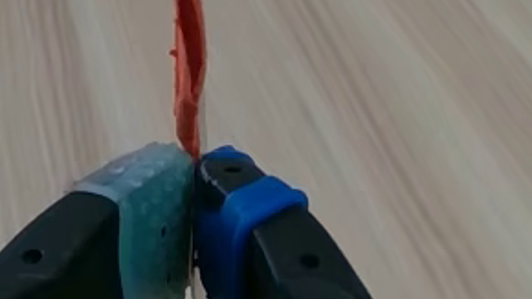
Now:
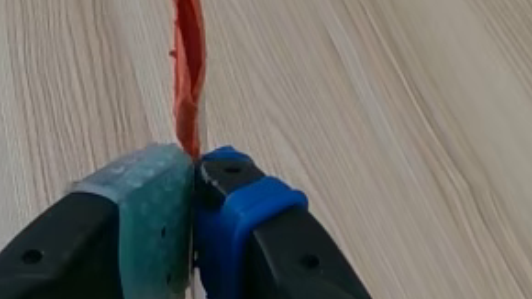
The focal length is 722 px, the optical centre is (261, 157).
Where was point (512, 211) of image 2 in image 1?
[496, 282]
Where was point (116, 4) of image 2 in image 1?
[87, 69]
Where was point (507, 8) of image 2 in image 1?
[477, 83]
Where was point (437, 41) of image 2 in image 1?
[412, 113]
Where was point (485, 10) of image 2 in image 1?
[456, 84]
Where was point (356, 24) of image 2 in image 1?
[331, 95]
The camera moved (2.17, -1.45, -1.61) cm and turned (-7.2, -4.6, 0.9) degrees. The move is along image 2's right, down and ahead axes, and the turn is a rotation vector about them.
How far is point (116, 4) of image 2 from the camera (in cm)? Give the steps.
Match in image 1: (87, 69)
Lens distortion: small
Corrected for the turn = (87, 69) rotated by (7.2, 4.6, -0.9) degrees = (142, -20)
Parallax in x = 142 - 116 = 26 px
Pixels from centre = 142 - 261 = -119 px
Depth = (focal length × move right - pixels from centre × move ahead) / parallax = (722 × 2.17 - (-119) × (-1.61)) / 26 = (1566.74 - 191.59) / 26 = 1375.15 / 26 = 52.9 cm
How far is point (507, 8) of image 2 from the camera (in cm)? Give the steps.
Match in image 1: (477, 83)
Lens distortion: small
Corrected for the turn = (477, 83) rotated by (7.2, 4.6, -0.9) degrees = (545, -18)
Parallax in x = 545 - 507 = 38 px
Pixels from centre = 545 - 261 = 284 px
Depth = (focal length × move right - pixels from centre × move ahead) / parallax = (722 × 2.17 - 284 × (-1.61)) / 38 = (1566.74 - (-457.24)) / 38 = 2023.98 / 38 = 53.3 cm
